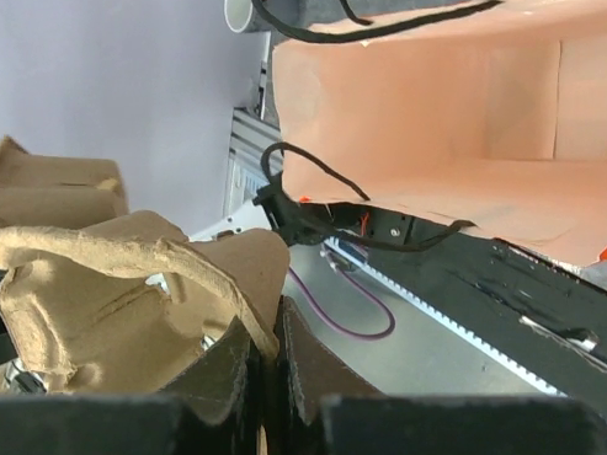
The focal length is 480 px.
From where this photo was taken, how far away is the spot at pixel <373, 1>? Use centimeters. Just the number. 58.9
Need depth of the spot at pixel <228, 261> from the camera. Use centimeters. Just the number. 12.3
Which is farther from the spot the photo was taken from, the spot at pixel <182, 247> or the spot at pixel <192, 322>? spot at pixel <192, 322>
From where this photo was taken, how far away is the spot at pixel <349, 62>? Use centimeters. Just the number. 34.8
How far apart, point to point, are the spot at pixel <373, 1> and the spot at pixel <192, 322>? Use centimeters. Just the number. 53.0
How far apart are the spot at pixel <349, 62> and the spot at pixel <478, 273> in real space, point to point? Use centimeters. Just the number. 30.3
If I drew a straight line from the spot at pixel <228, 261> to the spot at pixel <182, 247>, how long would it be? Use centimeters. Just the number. 1.4
